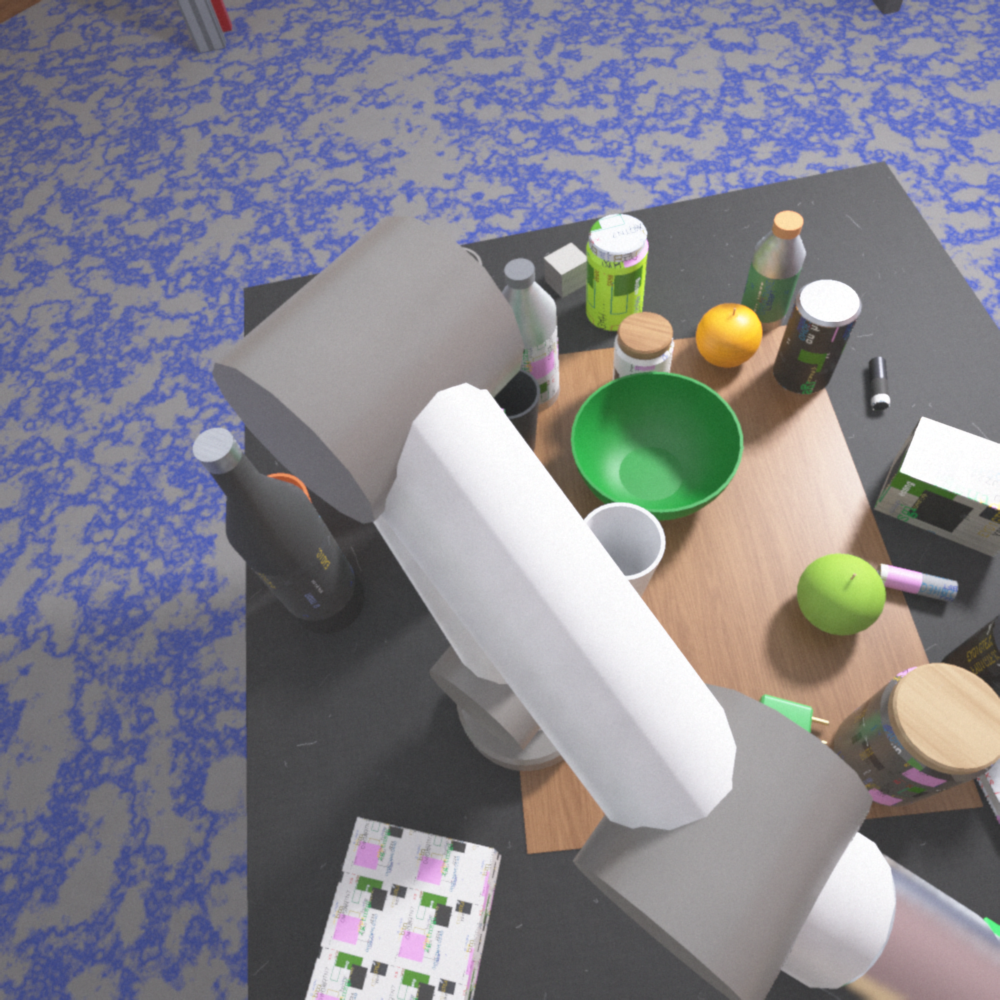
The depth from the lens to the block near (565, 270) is 976 mm.
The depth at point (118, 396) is 1967 mm.
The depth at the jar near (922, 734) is 557 mm.
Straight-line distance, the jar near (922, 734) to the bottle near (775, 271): 527 mm.
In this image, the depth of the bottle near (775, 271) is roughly 864 mm.
